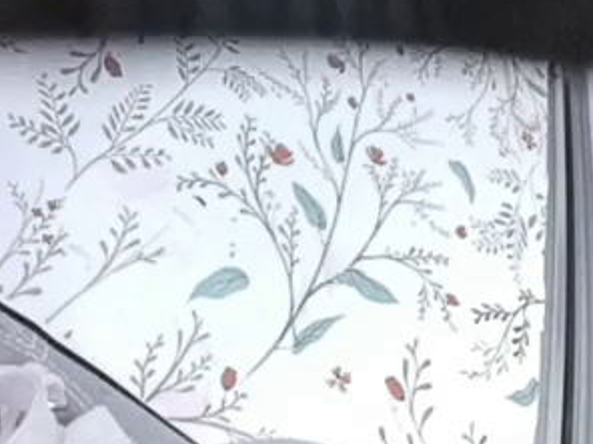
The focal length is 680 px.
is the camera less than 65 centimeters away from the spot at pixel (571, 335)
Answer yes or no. Yes
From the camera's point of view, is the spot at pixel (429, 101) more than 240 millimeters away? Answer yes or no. Yes
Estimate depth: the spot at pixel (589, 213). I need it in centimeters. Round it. 41 centimeters
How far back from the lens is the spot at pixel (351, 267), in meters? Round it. 0.28 meters
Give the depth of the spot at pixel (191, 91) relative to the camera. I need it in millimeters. 282 millimeters
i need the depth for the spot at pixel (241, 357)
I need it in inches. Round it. 9 inches
